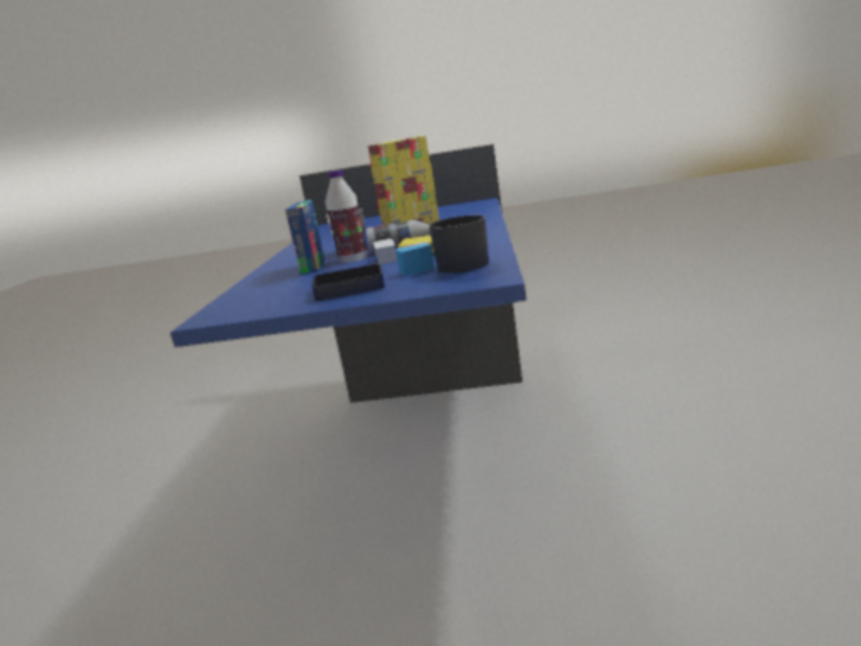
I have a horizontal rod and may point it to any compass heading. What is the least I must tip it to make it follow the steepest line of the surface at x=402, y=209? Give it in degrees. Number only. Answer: 90
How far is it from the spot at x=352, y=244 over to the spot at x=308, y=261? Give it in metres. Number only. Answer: 0.104
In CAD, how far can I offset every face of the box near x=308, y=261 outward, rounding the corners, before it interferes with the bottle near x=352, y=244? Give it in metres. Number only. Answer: 0.034
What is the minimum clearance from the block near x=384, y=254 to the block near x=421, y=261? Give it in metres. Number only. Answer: 0.104
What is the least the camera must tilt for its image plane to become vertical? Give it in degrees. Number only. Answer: 19
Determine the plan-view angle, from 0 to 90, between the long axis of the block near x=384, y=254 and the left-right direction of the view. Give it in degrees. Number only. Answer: 82
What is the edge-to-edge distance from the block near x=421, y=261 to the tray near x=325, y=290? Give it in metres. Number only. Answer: 0.033
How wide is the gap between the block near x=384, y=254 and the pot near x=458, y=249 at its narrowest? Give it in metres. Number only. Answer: 0.134
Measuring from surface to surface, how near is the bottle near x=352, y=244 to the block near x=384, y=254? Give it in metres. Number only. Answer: 0.037
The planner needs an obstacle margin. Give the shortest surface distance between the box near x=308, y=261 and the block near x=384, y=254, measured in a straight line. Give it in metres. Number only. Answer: 0.125
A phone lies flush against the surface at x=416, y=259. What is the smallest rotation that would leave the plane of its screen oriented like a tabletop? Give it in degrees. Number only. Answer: 90
